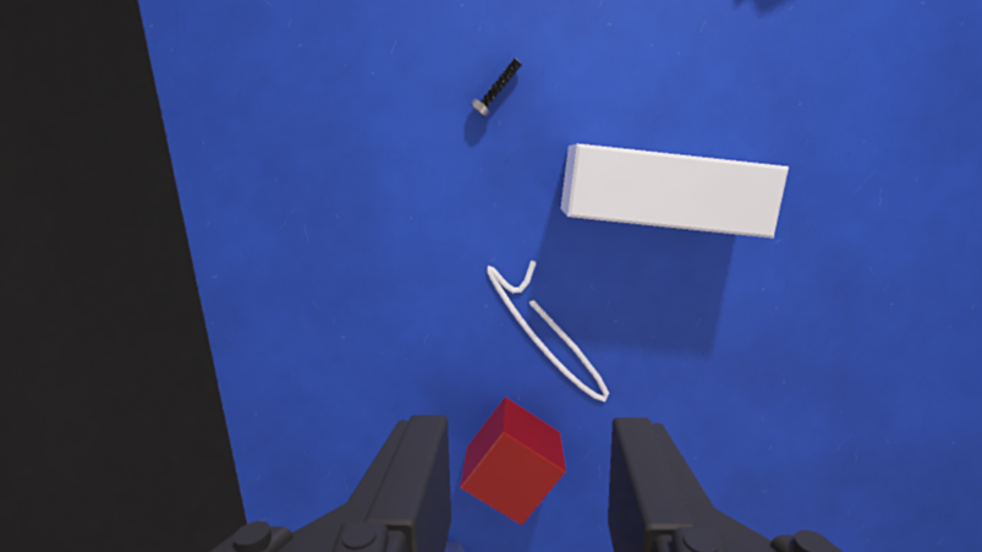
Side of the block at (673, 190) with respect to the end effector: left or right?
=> Right
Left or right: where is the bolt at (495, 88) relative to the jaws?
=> Left
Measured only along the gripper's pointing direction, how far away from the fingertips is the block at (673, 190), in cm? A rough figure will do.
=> 15 cm
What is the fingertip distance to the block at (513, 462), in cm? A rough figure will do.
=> 18 cm
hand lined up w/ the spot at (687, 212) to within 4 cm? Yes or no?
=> No
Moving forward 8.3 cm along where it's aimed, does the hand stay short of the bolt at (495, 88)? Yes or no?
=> Yes
